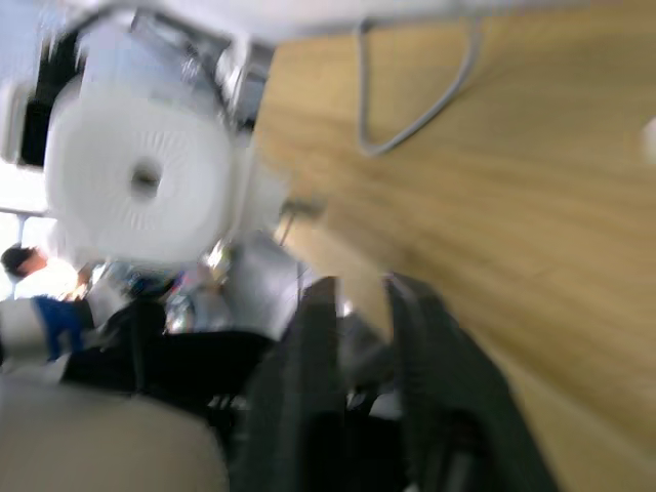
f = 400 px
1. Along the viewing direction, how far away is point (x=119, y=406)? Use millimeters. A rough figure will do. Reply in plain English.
Depth: 321 millimeters.
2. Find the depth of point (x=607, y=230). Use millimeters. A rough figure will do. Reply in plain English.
Close to 241 millimeters.
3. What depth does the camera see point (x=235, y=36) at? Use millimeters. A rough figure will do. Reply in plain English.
I'd estimate 922 millimeters.
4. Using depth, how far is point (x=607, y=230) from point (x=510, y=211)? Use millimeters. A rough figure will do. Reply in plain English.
Best guess: 67 millimeters.
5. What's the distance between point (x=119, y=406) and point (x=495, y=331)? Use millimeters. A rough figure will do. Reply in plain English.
It's about 301 millimeters.
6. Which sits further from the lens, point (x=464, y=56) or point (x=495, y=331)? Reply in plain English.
The farther one is point (x=464, y=56).
